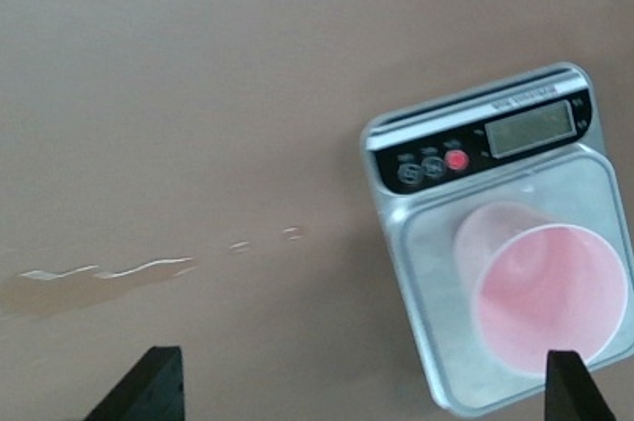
forward gap from the fingertips along the approach axis to the pink cup	8.4 inches
side offset from the fingertips to the pink cup	Right: 3.8 inches
